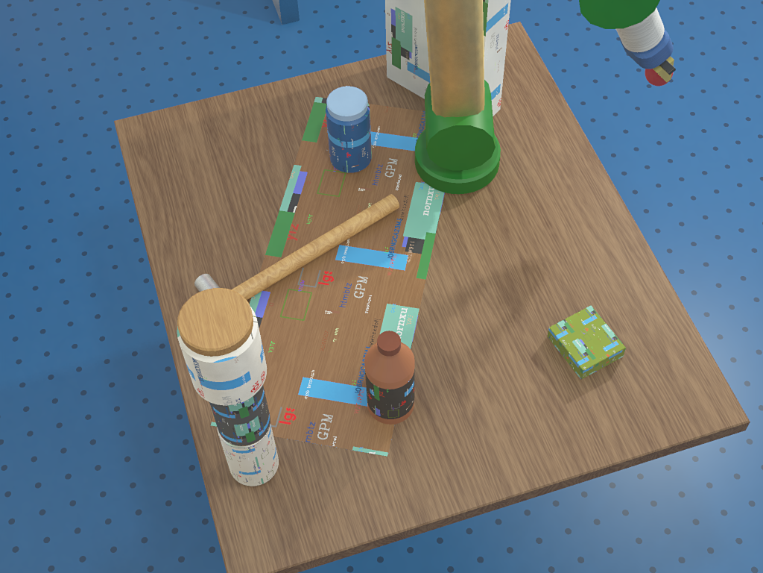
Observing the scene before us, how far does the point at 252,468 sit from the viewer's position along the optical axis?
140.6 centimetres

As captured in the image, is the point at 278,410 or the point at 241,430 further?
the point at 278,410

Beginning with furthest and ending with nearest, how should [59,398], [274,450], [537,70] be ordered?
[59,398]
[537,70]
[274,450]

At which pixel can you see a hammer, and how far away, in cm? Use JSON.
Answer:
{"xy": [308, 250], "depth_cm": 163.9}

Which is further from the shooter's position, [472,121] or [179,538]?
[179,538]

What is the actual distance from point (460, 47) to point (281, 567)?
0.729 metres

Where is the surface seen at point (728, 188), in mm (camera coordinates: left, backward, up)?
(-799, -2533, 226)

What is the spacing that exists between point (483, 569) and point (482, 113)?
2.886ft

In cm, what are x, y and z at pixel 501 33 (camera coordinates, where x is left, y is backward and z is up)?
(-18.3, -167.0, 38.3)

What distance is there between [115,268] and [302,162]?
2.733ft

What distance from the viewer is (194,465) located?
2.168 m

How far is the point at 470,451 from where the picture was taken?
1.476 m

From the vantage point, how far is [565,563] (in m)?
2.041

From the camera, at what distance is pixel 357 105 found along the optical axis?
5.421 feet

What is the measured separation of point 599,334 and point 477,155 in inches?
13.05

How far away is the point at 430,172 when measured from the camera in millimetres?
1708

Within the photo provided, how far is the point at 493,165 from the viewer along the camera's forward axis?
1.713m

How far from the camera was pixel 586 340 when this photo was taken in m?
1.540
